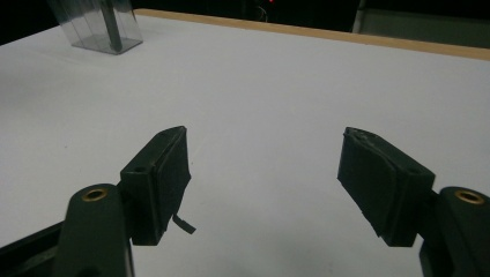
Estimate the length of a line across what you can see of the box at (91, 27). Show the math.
True span ≈ 13.3 cm
Endpoints: (61, 27), (138, 27)
Span in the image = 138 - 61 = 77 px
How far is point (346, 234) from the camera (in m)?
0.155
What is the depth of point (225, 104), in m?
0.273
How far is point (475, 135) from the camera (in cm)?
20.9
